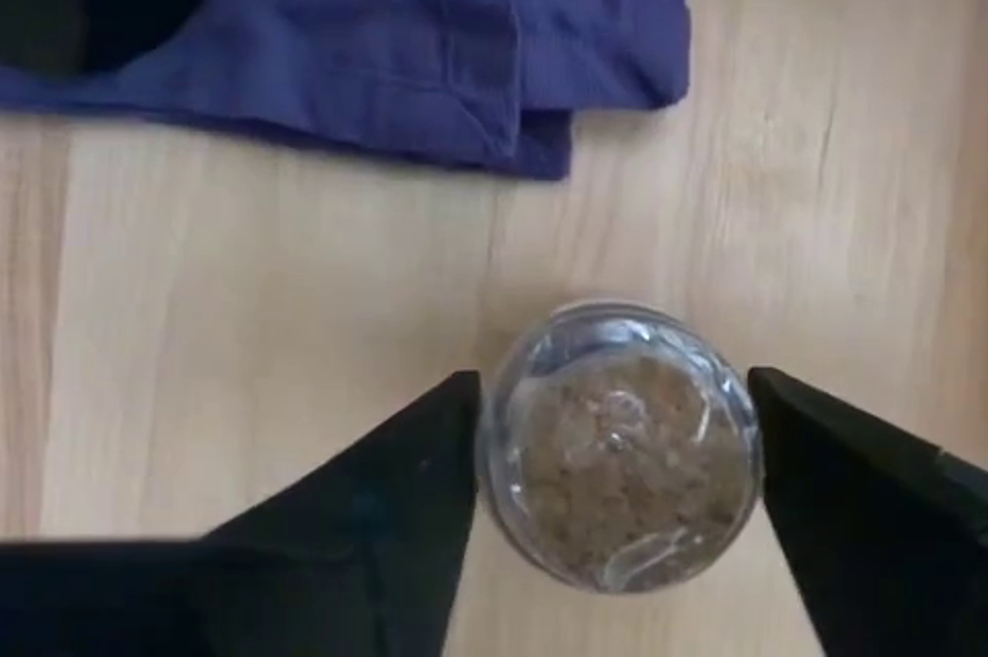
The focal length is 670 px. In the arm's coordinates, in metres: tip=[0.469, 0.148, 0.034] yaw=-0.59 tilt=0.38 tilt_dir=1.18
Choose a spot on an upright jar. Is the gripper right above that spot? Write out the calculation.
Upright jar: pixel (615, 446)
Spot straight below the gripper: (612, 403)
Error right in the image ≈ -0.001 m
Error up in the image ≈ -0.003 m
Image right, in the arm's axes = (cos(yaw), sin(yaw)) = (cos(-0.59), sin(-0.59)) = (0.831, -0.556)
Image up, in the arm's axes = (-sin(yaw), cos(yaw)) = (0.556, 0.831)
Move = error right × image right + error up × image up = -0.001 × (0.831, -0.556) + (-0.003) × (0.556, 0.831) = (-0.002, -0.002) m
New position = tip + move = (0.469, 0.148) + (-0.002, -0.002) = (0.467, 0.146) m
Distance to move = √((-0.002)² + (-0.002)²) = 0.003 m
Lined up (within 0.02 m)? 0.003 < 0.02, so yes
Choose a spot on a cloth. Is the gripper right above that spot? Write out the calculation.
Cloth: pixel (346, 21)
Spot straight below the gripper: (612, 403)
Error right in the image ≈ -0.052 m
Error up in the image ≈ 0.070 m
Image right, in the arm's axes = (cos(yaw), sin(yaw)) = (cos(-0.59), sin(-0.59)) = (0.831, -0.556)
Image up, in the arm's axes = (-sin(yaw), cos(yaw)) = (0.556, 0.831)
Move = error right × image right + error up × image up = -0.052 × (0.831, -0.556) + 0.070 × (0.556, 0.831) = (-0.004, 0.087) m
New position = tip + move = (0.469, 0.148) + (-0.004, 0.087) = (0.465, 0.235) m
Distance to move = √((-0.004)² + 0.087²) = 0.087 m
Lined up (within 0.02 m)? 0.087 ≥ 0.02, so no
